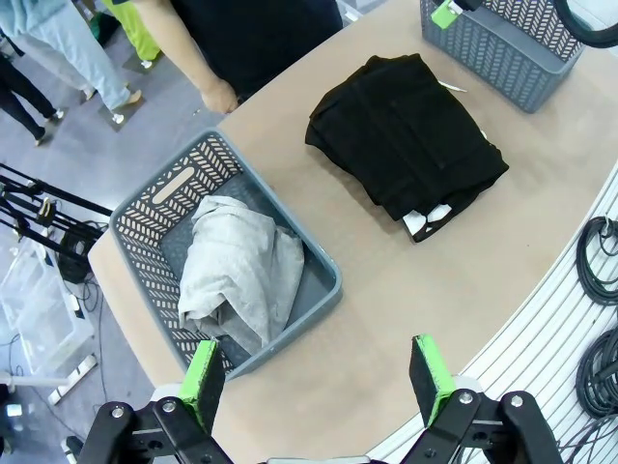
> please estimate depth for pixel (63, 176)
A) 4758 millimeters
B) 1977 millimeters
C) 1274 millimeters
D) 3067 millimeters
B
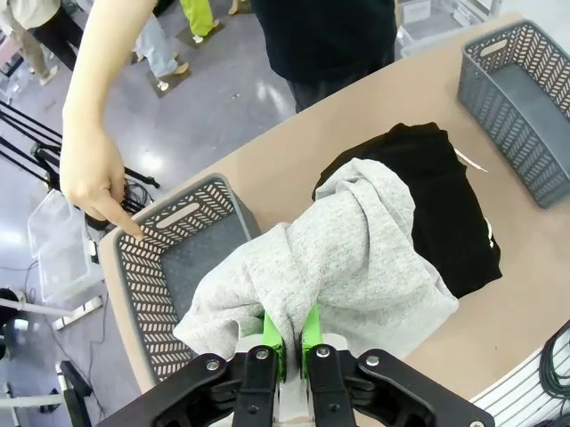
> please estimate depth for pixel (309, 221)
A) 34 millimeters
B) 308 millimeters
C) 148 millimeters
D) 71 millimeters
C
